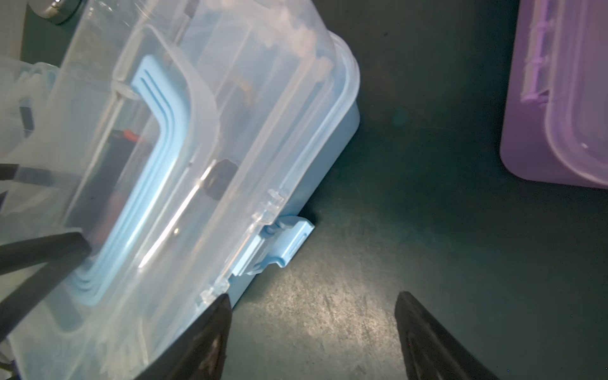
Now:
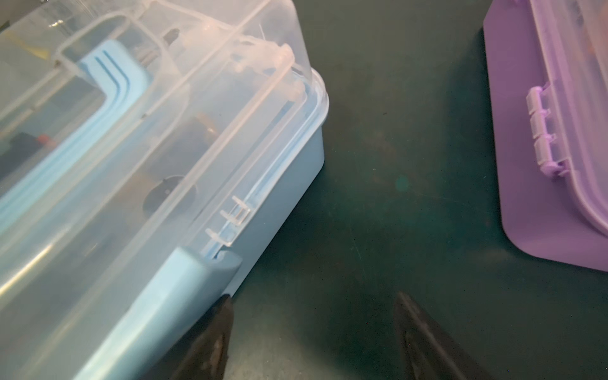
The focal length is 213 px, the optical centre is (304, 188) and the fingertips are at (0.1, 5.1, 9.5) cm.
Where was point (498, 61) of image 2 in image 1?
out of view
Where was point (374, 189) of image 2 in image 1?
[371, 128]
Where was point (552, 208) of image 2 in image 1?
[536, 140]
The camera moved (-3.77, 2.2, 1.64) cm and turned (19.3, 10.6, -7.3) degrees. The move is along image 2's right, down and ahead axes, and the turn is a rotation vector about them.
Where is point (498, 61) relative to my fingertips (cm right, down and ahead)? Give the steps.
Same point in image 1: out of view, so can't triangulate
Depth ≈ 19.6 cm
Right of the camera ≈ 17.9 cm
Down from the camera ≈ -10.9 cm
Offset = (right, down, depth) - fingertips = (17.9, -10.9, 19.6) - (0.1, 5.1, 9.5) = (17.8, -16.0, 10.1) cm
Is that point where the fingertips would close? no
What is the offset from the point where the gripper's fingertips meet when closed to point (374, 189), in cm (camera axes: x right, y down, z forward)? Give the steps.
Same point in image 1: (371, 128)
Lens distortion: small
With the camera's turn undone = (371, 128) rotated by (-19.3, -10.6, 7.3) degrees = (330, 208)
Disparity in x = 330 - 374 = -44 px
Pixels from centre = 330 - 304 = 26 px
Depth = (focal length · move right - pixels from centre · move ahead) / disparity = (213 · (-3.77) - 26 · 1.64) / (-44) = (-803.01 - 42.64) / (-44) = -845.65 / (-44) = 19.2 cm
Right of the camera = (x - centre x) · depth / focal length = (374 - 304) · 19.2 / 213 = 6.3 cm
Down from the camera = (y - centre y) · depth / focal length = (189 - 188) · 19.2 / 213 = 0.1 cm
Offset = (right, down, depth) - fingertips = (6.3, 0.1, 19.2) - (0.1, 5.1, 9.5) = (6.2, -5.0, 9.7) cm
Is that point where the fingertips would close? no
